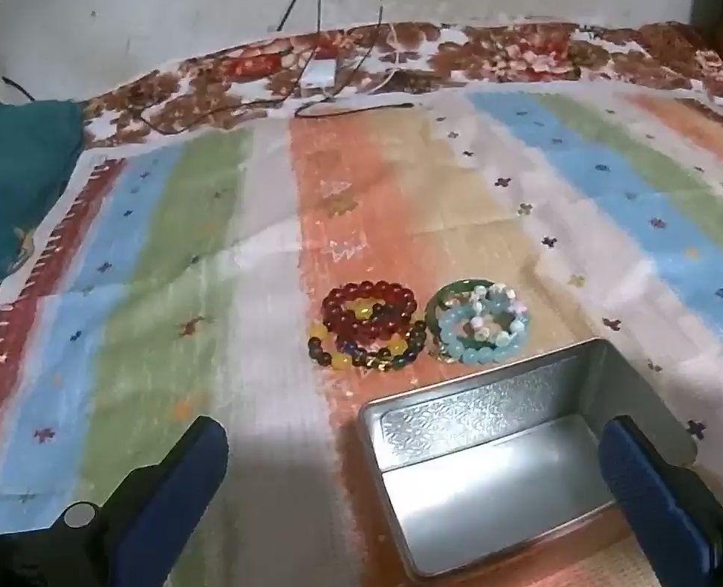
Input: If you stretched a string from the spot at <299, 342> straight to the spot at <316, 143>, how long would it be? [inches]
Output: 15.1 in
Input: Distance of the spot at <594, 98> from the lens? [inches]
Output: 29.2 in
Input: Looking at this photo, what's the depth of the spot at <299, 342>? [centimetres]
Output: 34.1 cm
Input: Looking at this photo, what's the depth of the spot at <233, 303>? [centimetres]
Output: 38.2 cm
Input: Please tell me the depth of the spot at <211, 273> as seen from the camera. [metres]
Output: 0.409 m
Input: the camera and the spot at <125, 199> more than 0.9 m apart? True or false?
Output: False
